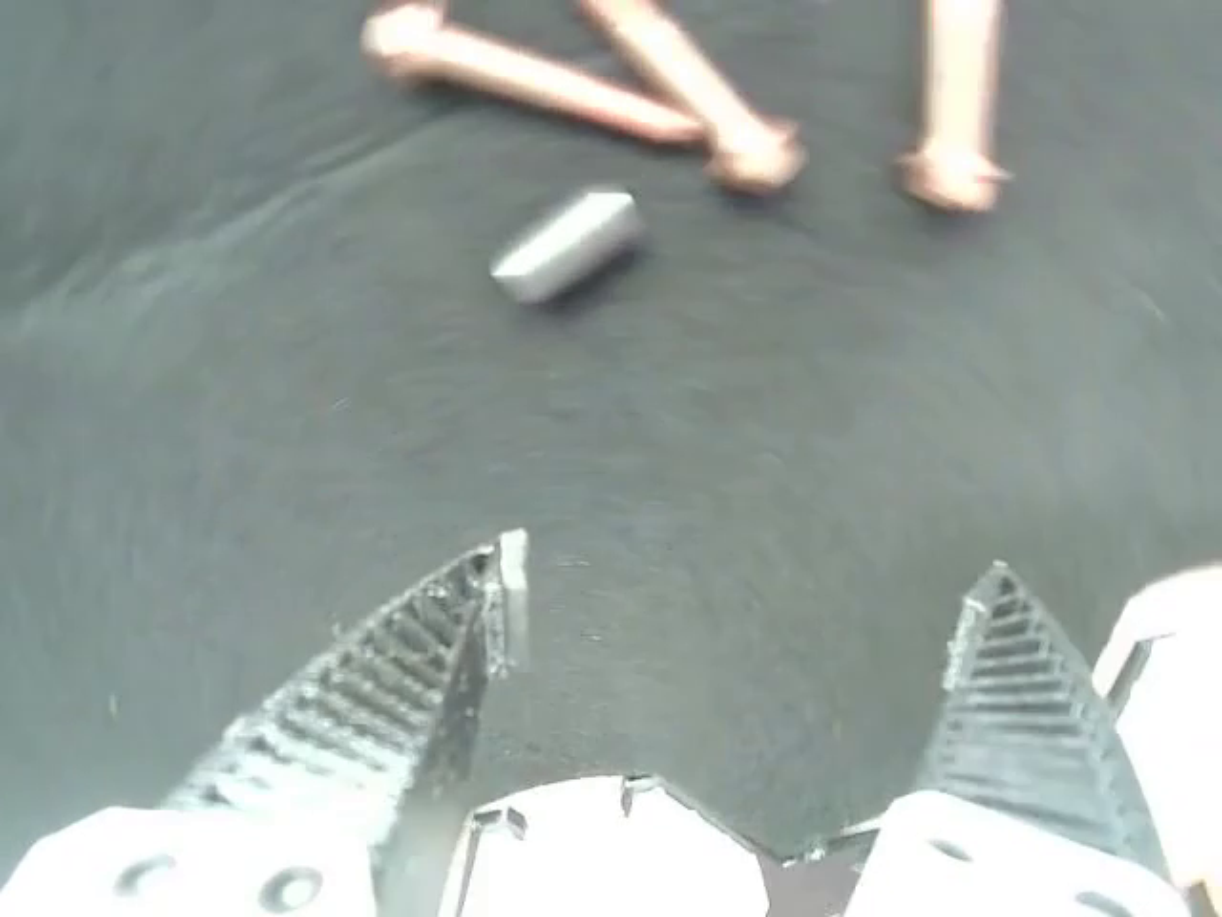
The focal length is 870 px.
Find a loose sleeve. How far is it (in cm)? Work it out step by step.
Location: (568, 245)
Edge pixels: (504, 289), (633, 201)
Apparent size = √((633 − 504)² + (289 − 201)²) = 156 px
Physical size ≈ 4.1 cm
Depth = focal length × physical size / apparent size = 870 × 4.1 / 156 = 22.9 cm
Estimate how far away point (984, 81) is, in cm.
21.5
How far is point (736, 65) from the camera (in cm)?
21.8
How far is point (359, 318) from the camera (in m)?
0.239
